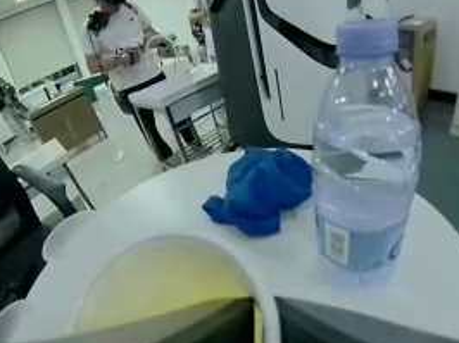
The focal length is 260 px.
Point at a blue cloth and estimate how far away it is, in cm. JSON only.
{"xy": [266, 183], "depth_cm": 26.9}
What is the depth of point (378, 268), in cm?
17.1
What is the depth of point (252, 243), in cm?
25.8
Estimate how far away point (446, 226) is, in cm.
22.2
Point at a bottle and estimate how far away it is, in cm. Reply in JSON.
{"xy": [364, 131], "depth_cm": 12.2}
